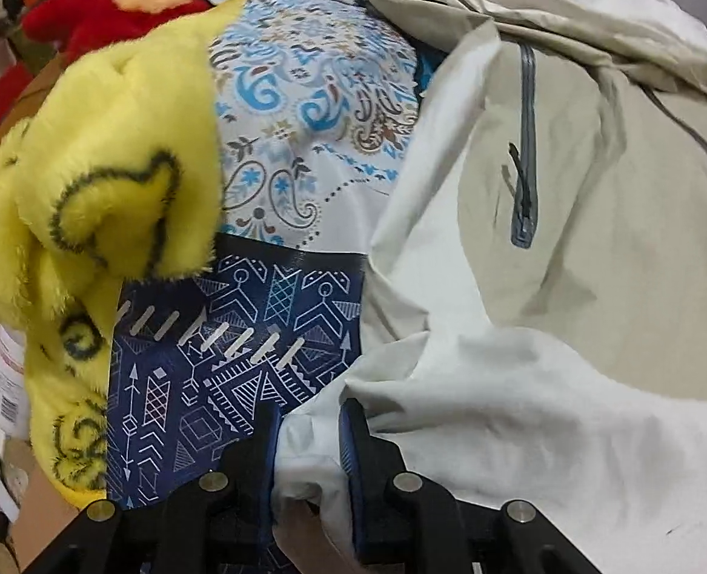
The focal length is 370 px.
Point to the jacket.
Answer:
[584,267]

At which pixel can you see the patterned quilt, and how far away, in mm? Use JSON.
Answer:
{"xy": [312, 86], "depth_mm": 154}

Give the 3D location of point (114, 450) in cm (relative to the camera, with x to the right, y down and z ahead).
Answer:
(-9.8, 6.7, 12.0)

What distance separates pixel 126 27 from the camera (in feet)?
0.890

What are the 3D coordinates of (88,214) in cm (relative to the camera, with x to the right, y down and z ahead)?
(-7.5, -2.3, 8.6)

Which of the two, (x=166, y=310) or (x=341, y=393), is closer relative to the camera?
(x=341, y=393)

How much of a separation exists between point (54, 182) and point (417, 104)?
18.5 centimetres

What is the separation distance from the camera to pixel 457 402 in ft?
0.342

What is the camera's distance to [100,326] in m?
0.134

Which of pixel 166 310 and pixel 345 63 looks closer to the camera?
pixel 166 310

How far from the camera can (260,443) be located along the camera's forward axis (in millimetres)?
86

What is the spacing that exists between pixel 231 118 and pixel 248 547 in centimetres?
14.3

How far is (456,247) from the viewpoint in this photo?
135 mm

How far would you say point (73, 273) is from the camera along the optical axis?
0.118m

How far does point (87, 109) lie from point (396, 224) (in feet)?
0.375

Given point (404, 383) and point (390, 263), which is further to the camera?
point (390, 263)

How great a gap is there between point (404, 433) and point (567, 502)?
0.068 m

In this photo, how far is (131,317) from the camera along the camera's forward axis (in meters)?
0.133

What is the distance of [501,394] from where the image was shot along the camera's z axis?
10.9 cm
